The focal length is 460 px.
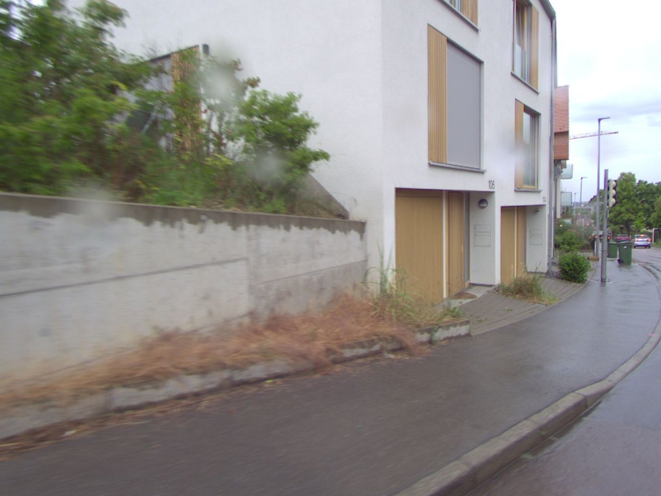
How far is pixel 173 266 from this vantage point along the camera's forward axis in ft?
13.9

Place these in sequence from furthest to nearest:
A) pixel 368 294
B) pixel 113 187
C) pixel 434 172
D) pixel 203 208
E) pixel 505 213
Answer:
pixel 505 213 → pixel 434 172 → pixel 368 294 → pixel 203 208 → pixel 113 187

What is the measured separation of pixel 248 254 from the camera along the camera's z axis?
5022 millimetres

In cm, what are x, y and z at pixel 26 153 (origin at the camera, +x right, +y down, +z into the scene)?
(-264, -79, 399)

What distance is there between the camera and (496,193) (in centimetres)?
1120

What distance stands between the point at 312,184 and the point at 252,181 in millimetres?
1665

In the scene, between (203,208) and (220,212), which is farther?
(203,208)

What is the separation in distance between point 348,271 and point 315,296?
0.82m

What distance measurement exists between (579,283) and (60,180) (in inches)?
571

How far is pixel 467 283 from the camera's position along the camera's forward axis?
11.3 m

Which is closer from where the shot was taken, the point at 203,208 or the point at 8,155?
the point at 8,155

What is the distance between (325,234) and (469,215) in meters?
6.48

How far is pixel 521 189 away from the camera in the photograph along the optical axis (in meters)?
12.8

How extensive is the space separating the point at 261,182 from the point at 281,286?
1579 mm

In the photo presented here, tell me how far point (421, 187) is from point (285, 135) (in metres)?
3.24

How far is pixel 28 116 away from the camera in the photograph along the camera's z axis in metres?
4.06

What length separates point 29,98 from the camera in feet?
13.6

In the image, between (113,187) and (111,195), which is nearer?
(111,195)

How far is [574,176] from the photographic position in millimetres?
48681

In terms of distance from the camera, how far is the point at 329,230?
6.29 m

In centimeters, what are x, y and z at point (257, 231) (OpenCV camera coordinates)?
(-81, -17, 513)

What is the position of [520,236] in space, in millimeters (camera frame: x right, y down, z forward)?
(5894, -359, 14388)

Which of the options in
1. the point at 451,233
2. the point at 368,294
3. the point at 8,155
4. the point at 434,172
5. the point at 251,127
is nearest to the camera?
the point at 8,155
